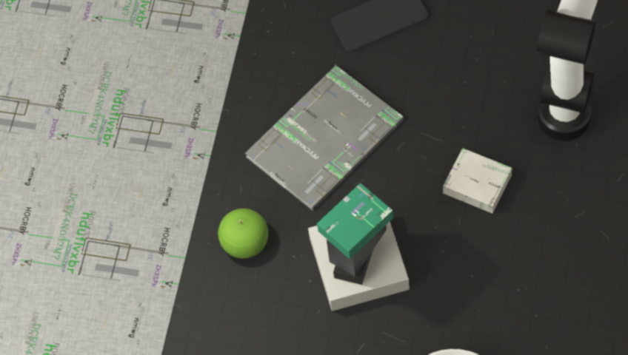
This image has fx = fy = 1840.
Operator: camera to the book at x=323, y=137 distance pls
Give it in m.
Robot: 2.90 meters
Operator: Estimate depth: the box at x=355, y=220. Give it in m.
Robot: 2.65 meters
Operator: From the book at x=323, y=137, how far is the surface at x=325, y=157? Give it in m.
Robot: 0.04 meters
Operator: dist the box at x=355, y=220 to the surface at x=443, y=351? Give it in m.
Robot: 0.24 meters
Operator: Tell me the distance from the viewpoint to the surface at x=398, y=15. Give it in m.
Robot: 3.00 meters
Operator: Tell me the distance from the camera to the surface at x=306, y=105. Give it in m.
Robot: 2.93 meters
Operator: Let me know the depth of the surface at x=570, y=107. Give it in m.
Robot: 2.80 meters
